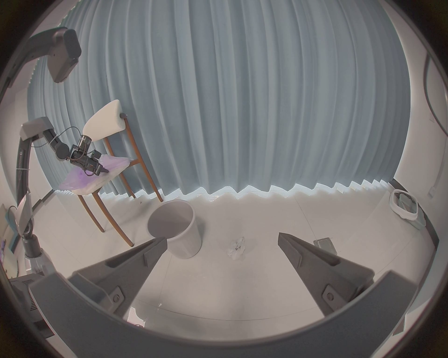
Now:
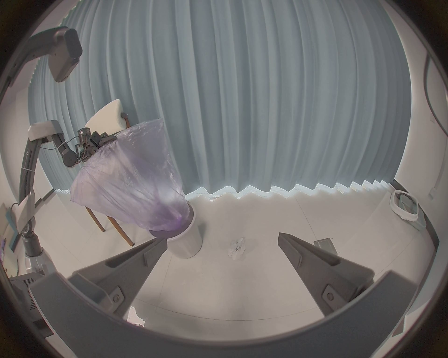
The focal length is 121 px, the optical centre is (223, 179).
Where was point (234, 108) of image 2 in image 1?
[233, 108]
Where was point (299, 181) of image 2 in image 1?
[298, 180]
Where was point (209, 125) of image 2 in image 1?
[208, 125]
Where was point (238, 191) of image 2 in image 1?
[237, 191]
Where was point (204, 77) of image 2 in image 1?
[203, 77]
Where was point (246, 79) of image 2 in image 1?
[245, 79]
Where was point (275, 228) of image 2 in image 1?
[274, 228]
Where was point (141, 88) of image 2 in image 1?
[140, 89]
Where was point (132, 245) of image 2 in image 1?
[132, 246]
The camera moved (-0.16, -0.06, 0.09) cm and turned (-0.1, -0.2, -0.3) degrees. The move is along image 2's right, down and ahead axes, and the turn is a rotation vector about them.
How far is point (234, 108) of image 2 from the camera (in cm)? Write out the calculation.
Match in image 1: (233, 108)
Lens distortion: too large to triangulate
Depth ~ 61.0 cm
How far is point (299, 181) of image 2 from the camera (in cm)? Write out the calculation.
Match in image 1: (298, 180)
Lens distortion: too large to triangulate
Depth ~ 84.9 cm
